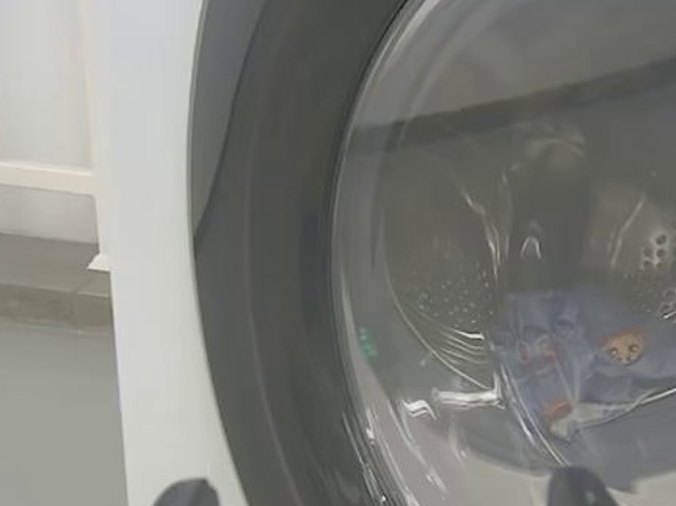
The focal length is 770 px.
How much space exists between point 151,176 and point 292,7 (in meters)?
0.131

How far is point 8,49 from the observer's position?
131.6 cm

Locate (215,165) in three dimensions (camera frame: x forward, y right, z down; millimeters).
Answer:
(415, -62, -43)

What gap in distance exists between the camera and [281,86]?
402mm

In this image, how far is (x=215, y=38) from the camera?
401mm

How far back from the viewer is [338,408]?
0.431 metres

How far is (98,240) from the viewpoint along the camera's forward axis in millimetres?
1485

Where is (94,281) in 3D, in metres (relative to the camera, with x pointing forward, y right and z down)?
(1.332, -0.404, 0.053)

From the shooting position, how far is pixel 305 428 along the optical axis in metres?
0.439

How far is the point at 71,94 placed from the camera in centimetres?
132.9

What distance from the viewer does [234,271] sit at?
0.429 metres

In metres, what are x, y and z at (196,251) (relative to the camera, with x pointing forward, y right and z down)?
(0.435, -0.076, 0.001)

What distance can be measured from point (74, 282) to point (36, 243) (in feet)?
0.620

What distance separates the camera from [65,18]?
1289 mm
